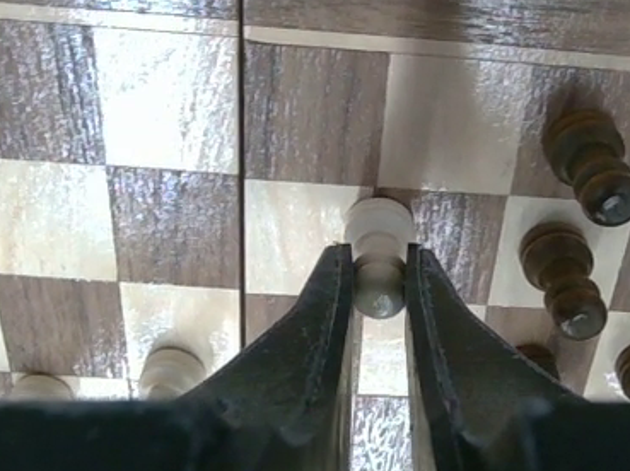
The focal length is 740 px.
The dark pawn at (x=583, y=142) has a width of 0.5 inches.
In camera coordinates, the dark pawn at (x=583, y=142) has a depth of 5.8 inches.
